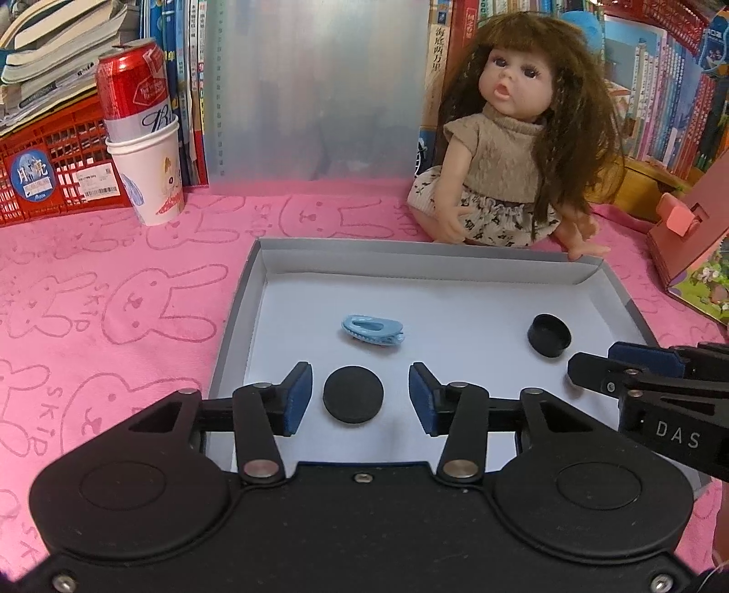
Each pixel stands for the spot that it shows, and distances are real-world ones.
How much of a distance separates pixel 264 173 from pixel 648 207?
55.9cm

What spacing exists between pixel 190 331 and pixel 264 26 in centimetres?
29.4

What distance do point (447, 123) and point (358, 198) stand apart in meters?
0.120

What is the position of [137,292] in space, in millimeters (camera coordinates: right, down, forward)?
(-181, 4, 230)

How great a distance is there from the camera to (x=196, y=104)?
28.4 cm

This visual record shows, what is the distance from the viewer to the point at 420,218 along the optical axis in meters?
0.296

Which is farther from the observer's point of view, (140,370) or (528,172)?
(528,172)

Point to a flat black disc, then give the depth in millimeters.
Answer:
(353,395), 180 millimeters

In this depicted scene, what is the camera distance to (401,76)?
0.298 metres

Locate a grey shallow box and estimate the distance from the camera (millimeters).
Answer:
[237, 319], 188 millimeters

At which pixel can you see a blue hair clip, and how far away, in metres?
(372, 330), 0.209 metres

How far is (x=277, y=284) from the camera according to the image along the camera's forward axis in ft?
0.792

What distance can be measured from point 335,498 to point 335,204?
311 mm

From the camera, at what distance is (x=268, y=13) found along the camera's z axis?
24.6cm

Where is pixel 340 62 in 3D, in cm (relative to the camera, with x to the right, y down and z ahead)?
(-2.3, -22.6, 28.8)

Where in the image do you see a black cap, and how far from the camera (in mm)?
(549, 335), 216 mm

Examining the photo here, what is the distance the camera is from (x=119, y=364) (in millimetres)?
182

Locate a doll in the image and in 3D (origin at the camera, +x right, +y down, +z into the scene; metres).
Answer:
[501,151], at (0.122, -0.120, 0.266)

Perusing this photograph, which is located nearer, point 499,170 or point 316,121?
point 499,170

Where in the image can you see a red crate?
(41, 169)

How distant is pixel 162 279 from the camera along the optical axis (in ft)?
0.795

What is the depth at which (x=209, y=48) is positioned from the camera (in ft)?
0.833

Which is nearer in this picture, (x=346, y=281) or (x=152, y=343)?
(x=152, y=343)
